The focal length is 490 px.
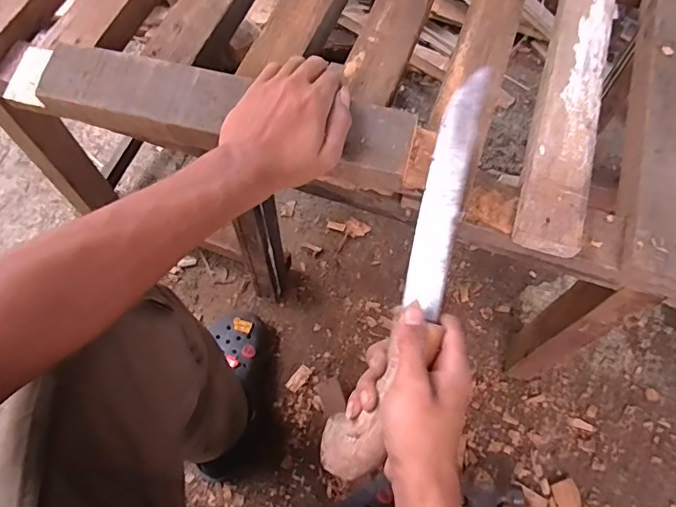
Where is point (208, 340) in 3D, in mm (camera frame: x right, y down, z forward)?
(-141, 95, 538)

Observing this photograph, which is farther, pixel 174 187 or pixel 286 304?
pixel 286 304

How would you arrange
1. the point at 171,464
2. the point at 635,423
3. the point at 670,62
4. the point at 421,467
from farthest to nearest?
1. the point at 635,423
2. the point at 670,62
3. the point at 171,464
4. the point at 421,467

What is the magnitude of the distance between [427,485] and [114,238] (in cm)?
26.0

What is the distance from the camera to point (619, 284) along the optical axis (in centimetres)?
46.7

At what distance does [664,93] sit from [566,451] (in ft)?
1.745

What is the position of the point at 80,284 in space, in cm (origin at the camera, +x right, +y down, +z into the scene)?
(-15.6, 1.9, 29.9)

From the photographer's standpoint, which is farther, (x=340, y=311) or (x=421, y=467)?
(x=340, y=311)

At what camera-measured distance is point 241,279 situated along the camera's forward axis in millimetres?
897

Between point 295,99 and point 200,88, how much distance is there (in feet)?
0.357

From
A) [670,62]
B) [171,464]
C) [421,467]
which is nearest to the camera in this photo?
[421,467]

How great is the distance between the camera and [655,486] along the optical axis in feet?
2.451

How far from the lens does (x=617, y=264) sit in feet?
1.484

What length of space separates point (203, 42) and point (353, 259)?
47.2 cm

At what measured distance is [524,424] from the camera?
779 millimetres

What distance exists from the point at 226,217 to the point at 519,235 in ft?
0.846

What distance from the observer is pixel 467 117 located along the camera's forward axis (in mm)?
433

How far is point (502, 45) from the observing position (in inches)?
21.01

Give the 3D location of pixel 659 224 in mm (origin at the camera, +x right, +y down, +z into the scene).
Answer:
(294, -27, 451)

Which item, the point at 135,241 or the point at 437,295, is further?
the point at 437,295

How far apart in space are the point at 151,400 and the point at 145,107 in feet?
0.832

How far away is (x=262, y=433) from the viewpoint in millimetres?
790

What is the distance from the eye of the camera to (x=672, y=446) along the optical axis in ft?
2.525
